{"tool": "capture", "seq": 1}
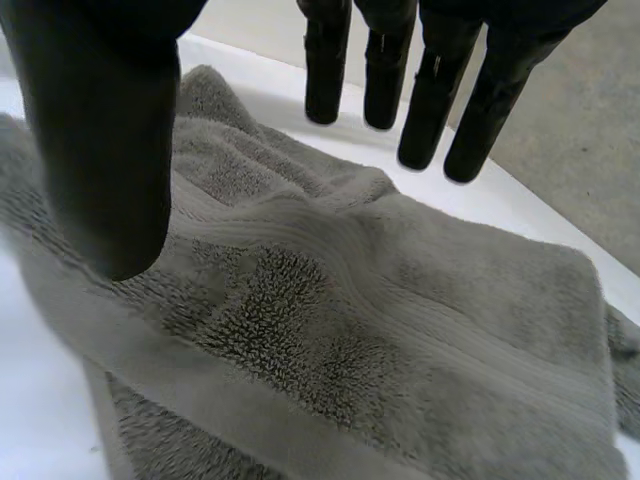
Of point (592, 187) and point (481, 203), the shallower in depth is point (481, 203).
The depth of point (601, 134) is 60.7 centimetres.
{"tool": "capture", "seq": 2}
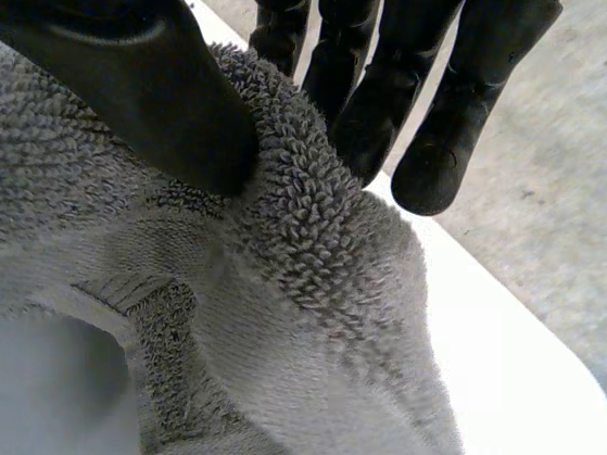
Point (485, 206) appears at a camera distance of 56.7 centimetres.
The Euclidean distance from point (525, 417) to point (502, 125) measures 33.5 centimetres.
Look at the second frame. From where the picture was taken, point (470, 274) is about 54.1 centimetres away.
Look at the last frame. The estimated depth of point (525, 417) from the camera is 36.5 centimetres.
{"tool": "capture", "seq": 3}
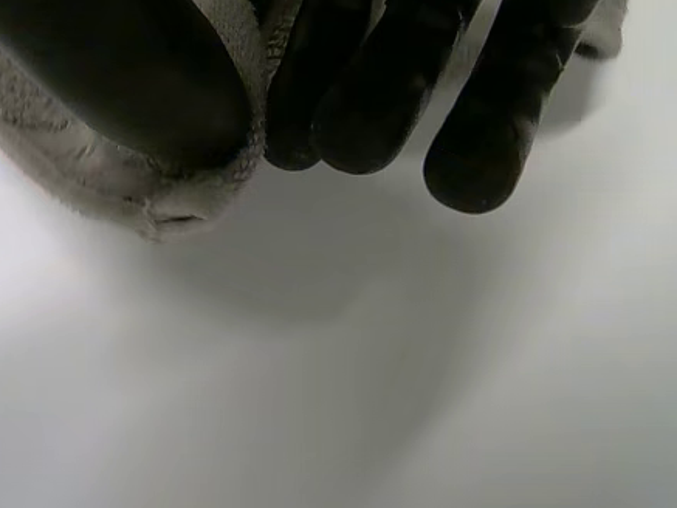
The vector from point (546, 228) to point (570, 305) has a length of 3.0 centimetres.
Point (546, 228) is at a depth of 23.1 centimetres.
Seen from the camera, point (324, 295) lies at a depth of 19.9 centimetres.
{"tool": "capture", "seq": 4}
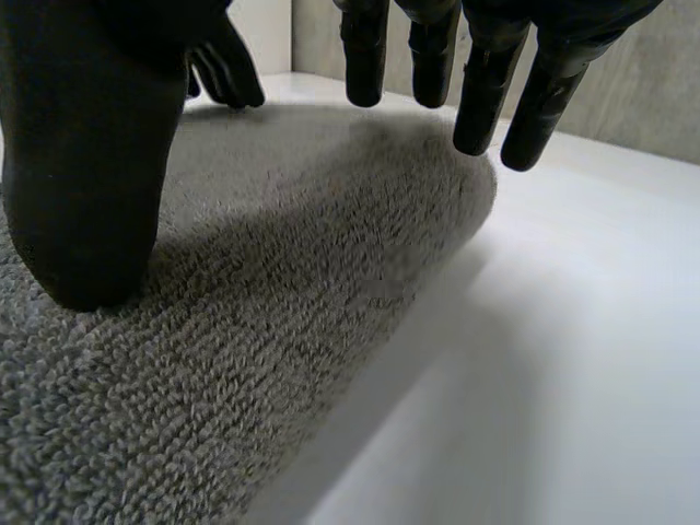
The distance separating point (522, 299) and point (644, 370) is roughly 6.6 centimetres.
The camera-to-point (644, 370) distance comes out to 20.0 centimetres.
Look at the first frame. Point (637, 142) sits 56.9 centimetres from the camera.
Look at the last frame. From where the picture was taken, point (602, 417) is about 17.7 centimetres away.
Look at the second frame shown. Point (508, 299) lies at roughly 56.0 centimetres from the camera.
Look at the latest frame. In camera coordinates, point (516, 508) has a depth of 14.4 centimetres.
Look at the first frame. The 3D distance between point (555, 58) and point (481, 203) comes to 35.1 centimetres.
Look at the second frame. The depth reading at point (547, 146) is 51.8 centimetres.
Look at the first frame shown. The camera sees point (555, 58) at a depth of 66.7 centimetres.
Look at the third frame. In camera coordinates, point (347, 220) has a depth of 21.3 centimetres.
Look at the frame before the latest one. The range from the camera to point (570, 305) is 21.9 centimetres.
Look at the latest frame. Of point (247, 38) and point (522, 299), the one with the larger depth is point (247, 38).
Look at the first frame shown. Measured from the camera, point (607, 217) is 59.6 centimetres away.
